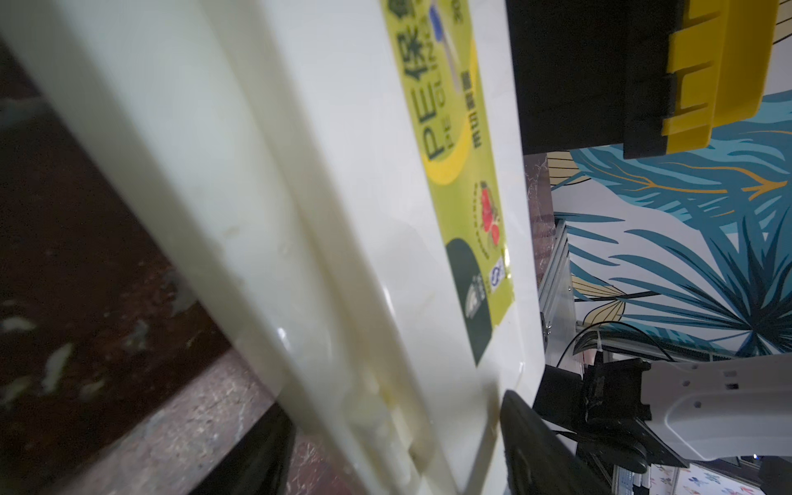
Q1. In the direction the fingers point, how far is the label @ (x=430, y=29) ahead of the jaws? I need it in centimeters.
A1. 1.1 centimetres

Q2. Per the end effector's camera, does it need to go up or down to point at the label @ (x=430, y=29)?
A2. up

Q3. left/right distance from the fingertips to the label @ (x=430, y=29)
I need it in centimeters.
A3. right by 0.8 centimetres

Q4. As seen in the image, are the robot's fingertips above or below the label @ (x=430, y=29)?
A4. below

